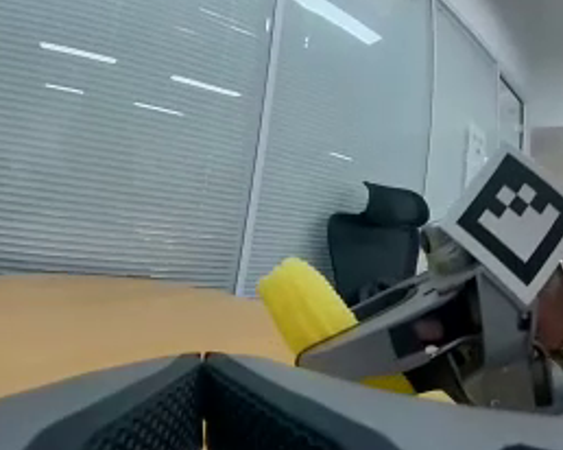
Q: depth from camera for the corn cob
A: About 0.232 m
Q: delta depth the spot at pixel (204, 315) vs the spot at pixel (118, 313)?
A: About 0.113 m
